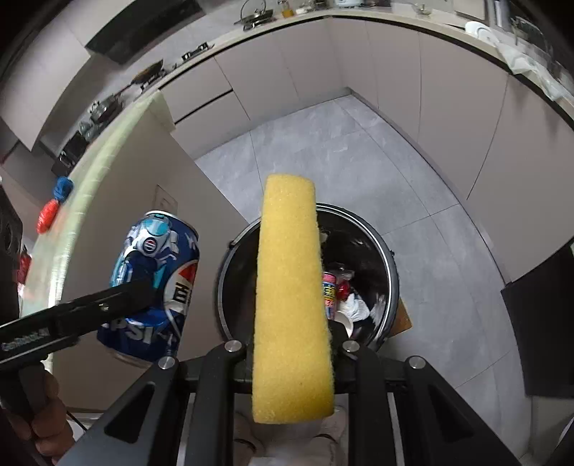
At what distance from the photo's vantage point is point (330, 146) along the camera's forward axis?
4.293 ft

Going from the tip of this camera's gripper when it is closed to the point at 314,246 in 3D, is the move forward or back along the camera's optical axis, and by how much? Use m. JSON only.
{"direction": "back", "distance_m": 0.041}

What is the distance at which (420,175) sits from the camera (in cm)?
101.7

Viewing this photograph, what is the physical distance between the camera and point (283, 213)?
3.77 inches

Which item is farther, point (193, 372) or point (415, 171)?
point (415, 171)

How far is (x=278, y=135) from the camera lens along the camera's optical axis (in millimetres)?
1527

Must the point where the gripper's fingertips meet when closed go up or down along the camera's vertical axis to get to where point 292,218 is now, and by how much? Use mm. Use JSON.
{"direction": "up", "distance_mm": 49}

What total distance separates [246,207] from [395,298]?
46.65 inches

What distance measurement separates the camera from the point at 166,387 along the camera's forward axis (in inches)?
2.15

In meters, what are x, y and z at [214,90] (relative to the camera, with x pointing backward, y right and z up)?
(-1.270, -0.556, 1.166)

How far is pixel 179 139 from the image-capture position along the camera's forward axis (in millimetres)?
1540

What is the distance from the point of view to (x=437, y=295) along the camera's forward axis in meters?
0.767

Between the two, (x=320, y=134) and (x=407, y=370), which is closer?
(x=407, y=370)

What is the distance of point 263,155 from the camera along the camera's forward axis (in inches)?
58.12

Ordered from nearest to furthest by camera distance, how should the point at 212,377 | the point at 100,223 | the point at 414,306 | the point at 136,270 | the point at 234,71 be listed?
the point at 212,377
the point at 136,270
the point at 100,223
the point at 414,306
the point at 234,71

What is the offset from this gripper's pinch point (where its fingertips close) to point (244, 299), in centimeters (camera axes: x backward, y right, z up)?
(-21.8, -7.3, -4.9)

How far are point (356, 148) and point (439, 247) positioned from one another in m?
0.782

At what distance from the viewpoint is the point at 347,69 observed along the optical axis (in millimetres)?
1237

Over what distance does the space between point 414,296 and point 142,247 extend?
37.12 inches

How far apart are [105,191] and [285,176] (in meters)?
0.323

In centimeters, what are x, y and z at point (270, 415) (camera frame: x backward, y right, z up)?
(-5.3, -0.6, -5.2)

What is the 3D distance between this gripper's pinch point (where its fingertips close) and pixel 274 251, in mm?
56

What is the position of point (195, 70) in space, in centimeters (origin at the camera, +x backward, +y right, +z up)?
(-106.5, -65.7, 124.4)

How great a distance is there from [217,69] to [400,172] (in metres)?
1.410

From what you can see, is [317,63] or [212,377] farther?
[317,63]

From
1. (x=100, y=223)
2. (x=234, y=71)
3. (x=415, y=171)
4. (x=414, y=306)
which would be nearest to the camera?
(x=100, y=223)

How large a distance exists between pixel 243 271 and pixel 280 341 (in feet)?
0.944
